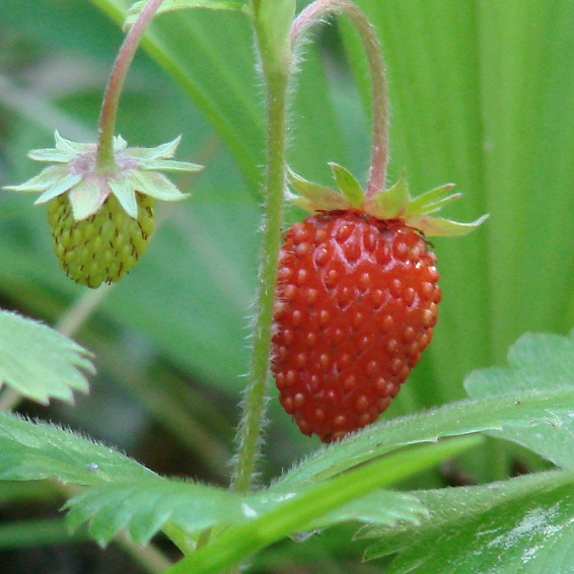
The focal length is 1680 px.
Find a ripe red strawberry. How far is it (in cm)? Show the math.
Position in the image: (354, 301)
Edges: (323, 441), (383, 192)
Size in the image = √((383 - 323)² + (441 - 192)²) = 256 px
Physical size ≈ 1.8 cm
Depth = focal length · physical size / size in the image = 1680 · 1.8 / 256 = 11.8 cm
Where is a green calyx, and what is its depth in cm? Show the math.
Position in the image: (379, 202)
Edges: (289, 186), (483, 221)
Size in the image = √((483 - 289)² + (221 - 186)²) = 197 px
Physical size ≈ 1.4 cm
Depth = focal length · physical size / size in the image = 1680 · 1.4 / 197 = 11.9 cm
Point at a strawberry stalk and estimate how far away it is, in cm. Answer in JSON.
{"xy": [141, 27], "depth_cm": 10.4}
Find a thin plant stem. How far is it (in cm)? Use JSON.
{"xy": [261, 315], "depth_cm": 11.1}
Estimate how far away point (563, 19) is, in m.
0.138
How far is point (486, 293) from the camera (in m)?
0.140
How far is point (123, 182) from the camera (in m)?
0.108
